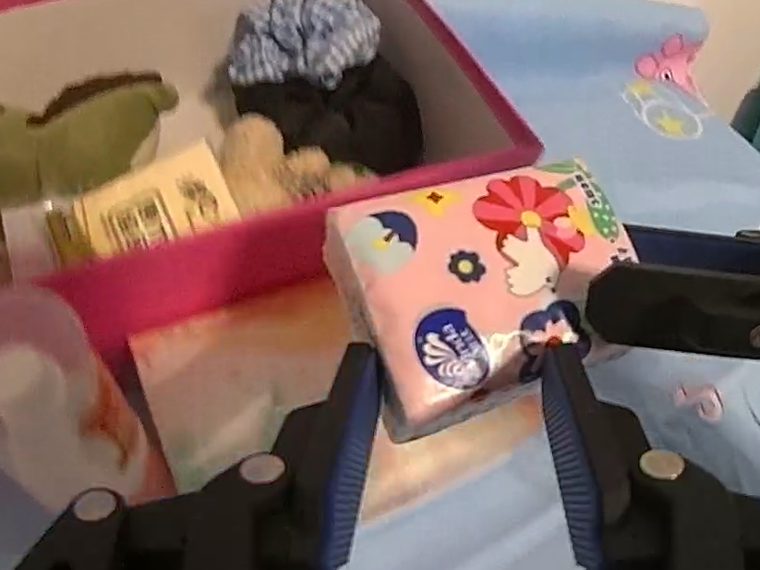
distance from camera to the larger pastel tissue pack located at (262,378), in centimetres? 17.1 cm
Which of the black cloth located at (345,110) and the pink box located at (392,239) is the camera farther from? the black cloth
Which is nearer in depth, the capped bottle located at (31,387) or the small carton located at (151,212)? the capped bottle
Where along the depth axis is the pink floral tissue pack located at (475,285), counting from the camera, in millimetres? 125 mm
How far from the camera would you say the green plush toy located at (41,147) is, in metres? 0.205 m
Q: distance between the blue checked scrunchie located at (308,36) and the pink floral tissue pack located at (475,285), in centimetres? 20.4 cm
